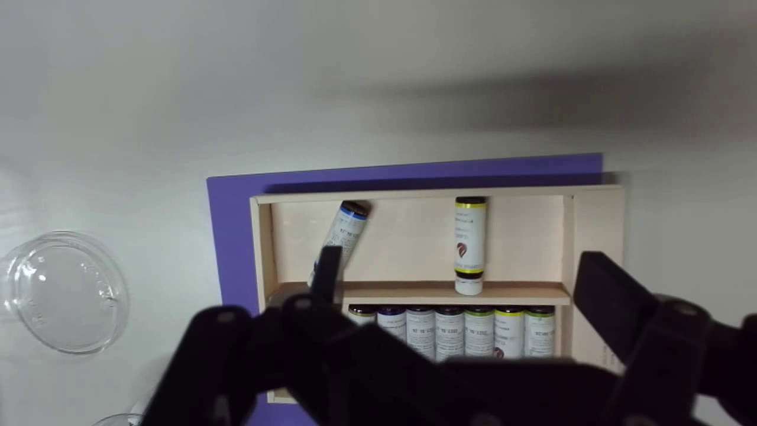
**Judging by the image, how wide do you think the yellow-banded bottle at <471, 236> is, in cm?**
2 cm

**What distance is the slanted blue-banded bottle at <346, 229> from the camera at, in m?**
0.34 m

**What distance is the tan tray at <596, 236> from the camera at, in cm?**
33 cm

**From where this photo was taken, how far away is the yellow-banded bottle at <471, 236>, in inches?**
13 in

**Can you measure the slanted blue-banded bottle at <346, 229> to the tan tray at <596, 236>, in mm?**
190 mm

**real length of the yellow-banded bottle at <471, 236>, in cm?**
8 cm

